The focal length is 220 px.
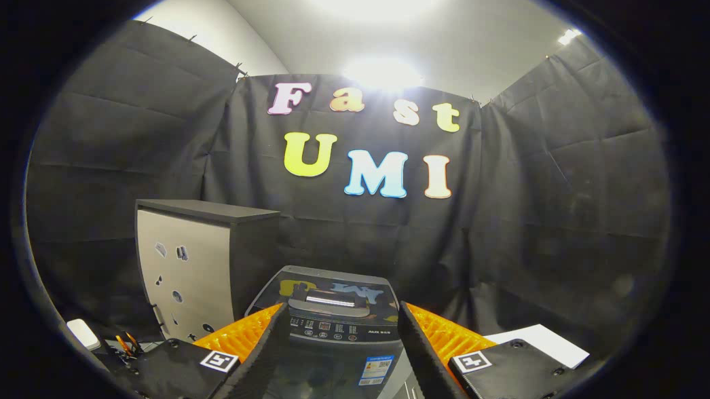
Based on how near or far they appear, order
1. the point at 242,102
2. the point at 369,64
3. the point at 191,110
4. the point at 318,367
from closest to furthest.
the point at 318,367
the point at 191,110
the point at 242,102
the point at 369,64

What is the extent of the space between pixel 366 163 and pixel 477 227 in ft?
2.475

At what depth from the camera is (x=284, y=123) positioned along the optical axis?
51.35 inches

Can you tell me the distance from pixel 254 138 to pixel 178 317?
45.97 inches

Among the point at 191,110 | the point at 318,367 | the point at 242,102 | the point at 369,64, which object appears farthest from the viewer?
the point at 369,64

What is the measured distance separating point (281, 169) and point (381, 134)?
0.638m

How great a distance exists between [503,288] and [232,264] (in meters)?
1.124

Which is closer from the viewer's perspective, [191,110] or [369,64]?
[191,110]

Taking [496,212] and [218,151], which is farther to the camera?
[218,151]

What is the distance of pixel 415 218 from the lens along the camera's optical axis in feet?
3.921

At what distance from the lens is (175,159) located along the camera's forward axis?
0.915 metres

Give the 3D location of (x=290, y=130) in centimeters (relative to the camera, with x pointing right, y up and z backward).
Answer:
(-39.8, 50.5, -130.3)

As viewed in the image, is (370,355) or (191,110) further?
(191,110)

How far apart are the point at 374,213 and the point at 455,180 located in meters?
0.530

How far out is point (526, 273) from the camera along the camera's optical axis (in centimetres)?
72.5

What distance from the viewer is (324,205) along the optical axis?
1.228 metres

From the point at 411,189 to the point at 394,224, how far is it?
24.4 centimetres

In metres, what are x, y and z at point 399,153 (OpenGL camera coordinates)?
(0.256, 0.307, -1.247)

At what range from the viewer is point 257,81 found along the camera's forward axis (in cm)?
130.6

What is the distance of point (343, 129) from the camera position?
1301 mm

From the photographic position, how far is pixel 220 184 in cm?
114.6

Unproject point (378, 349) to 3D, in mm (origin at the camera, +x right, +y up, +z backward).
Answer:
(58, -401, -405)

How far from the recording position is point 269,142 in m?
1.259
